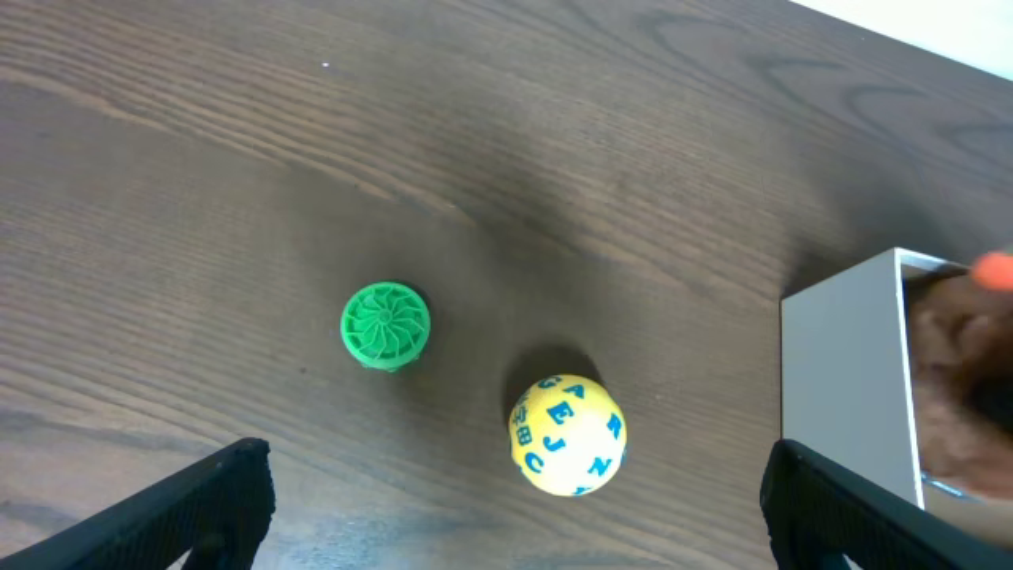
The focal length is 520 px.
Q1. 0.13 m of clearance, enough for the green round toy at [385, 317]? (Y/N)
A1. Y.

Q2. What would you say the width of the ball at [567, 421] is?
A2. The ball at [567, 421]: about 6.2 cm.

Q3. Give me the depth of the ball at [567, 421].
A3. The ball at [567, 421] sits about 26.5 cm away.

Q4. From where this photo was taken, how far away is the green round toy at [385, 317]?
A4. That's 30.4 cm.

